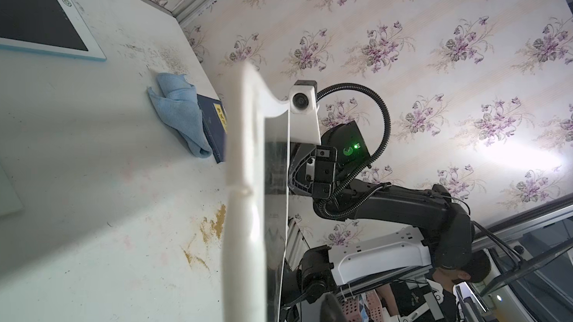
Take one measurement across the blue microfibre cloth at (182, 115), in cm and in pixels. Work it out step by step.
Physical size ≈ 7.4 cm
Edge pixels: (166, 124), (198, 107)
Size in pixels = sqrt((198 - 166)^2 + (124 - 107)^2) = 36 px
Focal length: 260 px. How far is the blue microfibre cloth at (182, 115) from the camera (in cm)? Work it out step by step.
Distance = focal length * physical size / size in pixels = 260 * 7.4 / 36 = 53.4 cm
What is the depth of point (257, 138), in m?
0.067
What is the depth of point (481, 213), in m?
0.789
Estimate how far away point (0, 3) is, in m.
0.324
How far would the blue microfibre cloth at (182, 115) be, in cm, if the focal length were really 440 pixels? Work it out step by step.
Distance = focal length * physical size / size in pixels = 440 * 7.4 / 36 = 90.4 cm
